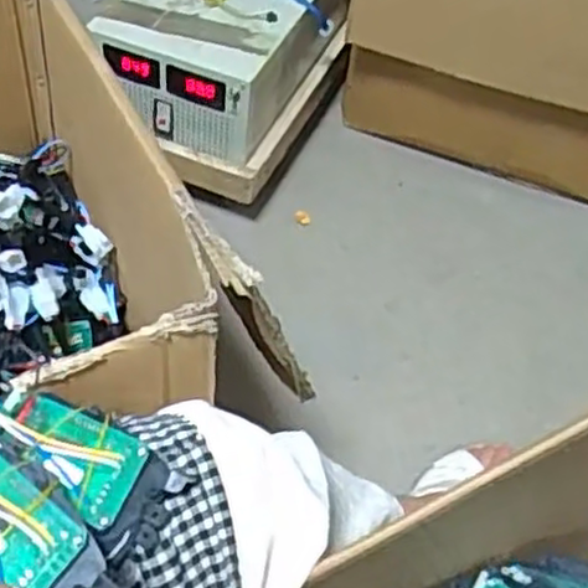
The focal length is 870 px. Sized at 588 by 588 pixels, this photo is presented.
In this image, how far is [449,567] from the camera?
0.638 metres

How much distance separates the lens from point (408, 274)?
3.699 feet

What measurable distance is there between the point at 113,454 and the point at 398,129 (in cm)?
83.4

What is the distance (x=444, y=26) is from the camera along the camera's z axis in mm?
1041

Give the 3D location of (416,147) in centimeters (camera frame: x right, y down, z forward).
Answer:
(16.7, -20.5, 121.5)

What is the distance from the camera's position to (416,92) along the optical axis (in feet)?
3.640

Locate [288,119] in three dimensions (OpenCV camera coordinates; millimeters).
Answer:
(-7, -232, 1147)

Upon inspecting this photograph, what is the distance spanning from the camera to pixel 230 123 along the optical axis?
1.007 metres

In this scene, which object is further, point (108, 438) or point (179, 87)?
point (179, 87)

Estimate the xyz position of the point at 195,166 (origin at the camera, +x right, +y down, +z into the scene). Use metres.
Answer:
(-0.121, -0.157, 1.056)

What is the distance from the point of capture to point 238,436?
0.508m

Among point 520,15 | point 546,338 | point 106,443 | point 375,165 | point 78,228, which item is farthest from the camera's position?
point 375,165

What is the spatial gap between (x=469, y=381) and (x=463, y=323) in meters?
0.080

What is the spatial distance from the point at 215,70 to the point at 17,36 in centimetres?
25.8

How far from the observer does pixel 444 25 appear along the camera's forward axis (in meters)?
1.042

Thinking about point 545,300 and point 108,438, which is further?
point 545,300

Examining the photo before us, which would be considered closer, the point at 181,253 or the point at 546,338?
the point at 181,253

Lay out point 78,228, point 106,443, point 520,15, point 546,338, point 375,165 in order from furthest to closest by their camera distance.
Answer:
point 375,165
point 546,338
point 520,15
point 78,228
point 106,443

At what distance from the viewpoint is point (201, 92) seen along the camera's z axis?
3.250 feet

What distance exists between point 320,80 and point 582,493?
730mm

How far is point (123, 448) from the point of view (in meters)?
0.459

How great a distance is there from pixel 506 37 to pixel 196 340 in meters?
0.623

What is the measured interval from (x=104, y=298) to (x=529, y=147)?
0.608 metres
